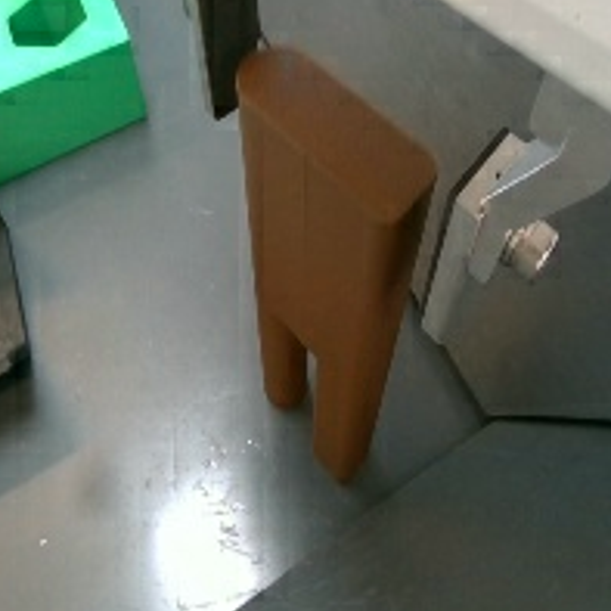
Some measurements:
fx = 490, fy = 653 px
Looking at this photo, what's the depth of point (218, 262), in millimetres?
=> Approximately 298 millimetres
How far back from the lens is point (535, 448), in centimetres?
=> Approximately 22.1 centimetres
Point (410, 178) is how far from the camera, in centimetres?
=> Approximately 12.3 centimetres
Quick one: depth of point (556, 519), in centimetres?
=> Approximately 18.7 centimetres
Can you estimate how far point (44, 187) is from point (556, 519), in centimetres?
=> Approximately 32.7 centimetres
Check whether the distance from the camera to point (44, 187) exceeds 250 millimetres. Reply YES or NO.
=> YES
